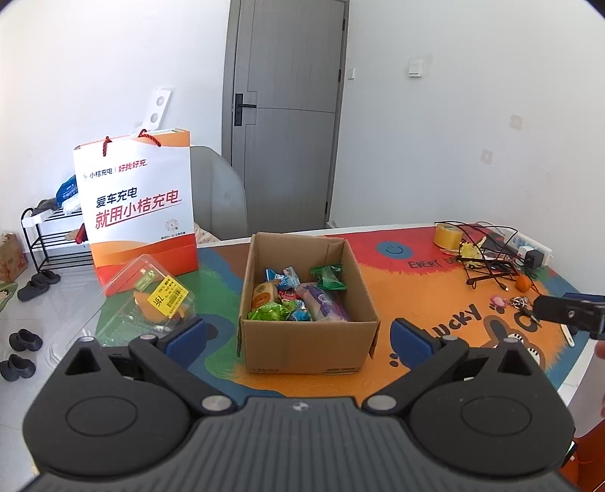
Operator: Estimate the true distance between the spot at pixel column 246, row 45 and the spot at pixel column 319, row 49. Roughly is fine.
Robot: Approx. 54 cm.
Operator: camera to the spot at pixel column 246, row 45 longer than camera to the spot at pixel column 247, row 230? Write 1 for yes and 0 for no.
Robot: 1
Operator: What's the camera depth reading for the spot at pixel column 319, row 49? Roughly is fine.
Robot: Approx. 166 cm.
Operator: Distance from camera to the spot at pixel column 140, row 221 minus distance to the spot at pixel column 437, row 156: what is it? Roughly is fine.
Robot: Approx. -74 cm.
